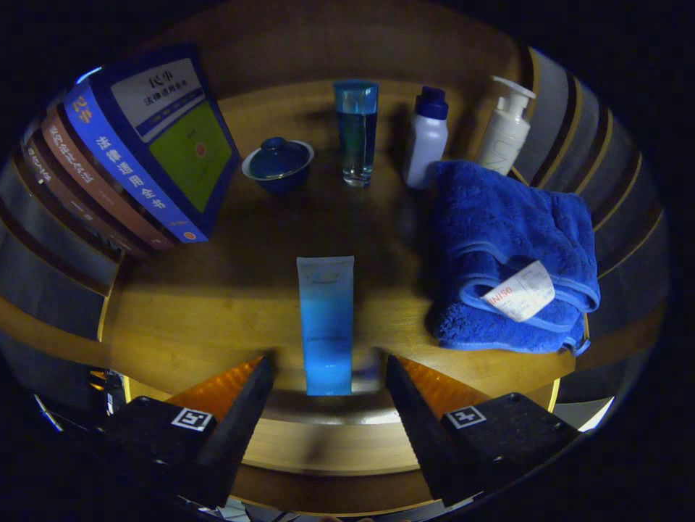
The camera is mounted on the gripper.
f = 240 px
<question>depth of the blue tube seen at (325, 326)</question>
<answer>157 millimeters</answer>
<question>How far off is the wooden countertop seen at (201, 318) from whoever took this picture?</question>
<answer>173 millimeters</answer>
<question>What's the depth of the surface at (466, 314) in this frame?</question>
<answer>131 millimeters</answer>
<question>In terms of distance to the camera, which is greater: the blue lidded bowl seen at (277, 162) or the folded blue towel seen at (506, 246)?</question>
<answer>The blue lidded bowl</answer>
<question>Which is farther away in this picture, the surface at (249, 267) or the blue cap seen at (433, 104)?</question>
<answer>The surface at (249, 267)</answer>
